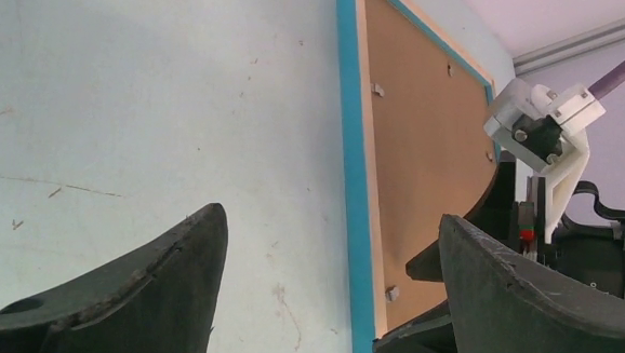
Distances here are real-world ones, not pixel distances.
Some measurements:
Calculate the distance from the spot at (621, 99) to the spot at (304, 165).
Answer: 681 mm.
Of the spot at (304, 165) and the spot at (141, 242), which is a longer way from the camera?
Answer: The spot at (304, 165).
what is distance of the spot at (184, 44) to the camera
Answer: 272 mm.
Please determine how far apart the spot at (141, 242) and the spot at (184, 44) are.
Answer: 118 mm.
What's the 3D distance the spot at (560, 10) to the spot at (430, 218)?
Answer: 500 mm.
Is the spot at (332, 132) or the spot at (621, 99) the nearer one?
Answer: The spot at (332, 132).
Work out how far the spot at (430, 218) is from the camera's viewpoint.
Answer: 440 mm.
What distance is the spot at (560, 10) from the camera at?
Answer: 715 mm.
